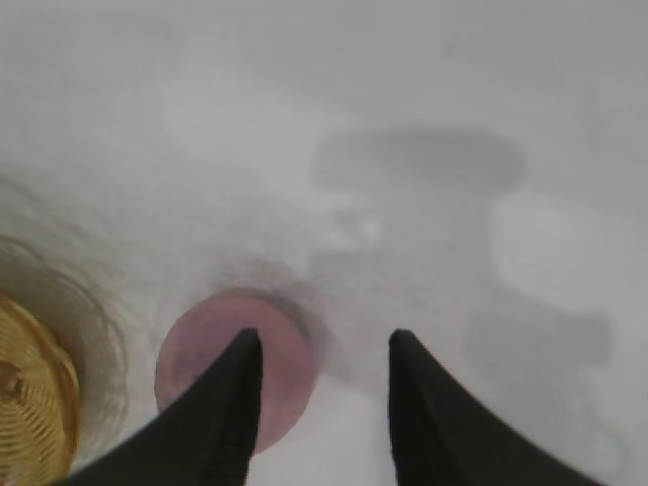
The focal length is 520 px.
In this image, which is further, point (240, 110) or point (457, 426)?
point (240, 110)

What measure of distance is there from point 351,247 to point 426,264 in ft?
0.105

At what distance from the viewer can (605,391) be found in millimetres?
205

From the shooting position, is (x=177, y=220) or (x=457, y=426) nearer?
(x=457, y=426)

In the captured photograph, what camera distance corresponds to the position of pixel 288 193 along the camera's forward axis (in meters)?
0.225

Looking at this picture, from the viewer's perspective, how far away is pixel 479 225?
0.695 feet

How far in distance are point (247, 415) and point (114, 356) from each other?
6.15 inches

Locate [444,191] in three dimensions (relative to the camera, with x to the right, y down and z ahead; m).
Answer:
(0.049, -0.017, 0.214)

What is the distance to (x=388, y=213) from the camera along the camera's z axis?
218 mm

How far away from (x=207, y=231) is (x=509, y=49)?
0.486 feet

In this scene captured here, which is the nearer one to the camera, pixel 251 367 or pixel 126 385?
pixel 251 367

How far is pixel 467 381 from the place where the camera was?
21.3 centimetres

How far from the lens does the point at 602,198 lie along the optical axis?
20.5 centimetres

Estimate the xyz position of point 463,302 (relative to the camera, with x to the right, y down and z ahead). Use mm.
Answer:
(56, 29, 213)

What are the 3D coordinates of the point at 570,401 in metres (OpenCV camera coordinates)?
(0.096, 0.067, 0.207)

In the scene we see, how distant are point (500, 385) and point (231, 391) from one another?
152mm

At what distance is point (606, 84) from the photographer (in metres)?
0.206

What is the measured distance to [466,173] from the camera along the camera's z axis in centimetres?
21.3

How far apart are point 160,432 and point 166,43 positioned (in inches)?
7.87

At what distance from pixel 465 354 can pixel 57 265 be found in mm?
186

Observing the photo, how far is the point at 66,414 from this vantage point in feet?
0.685
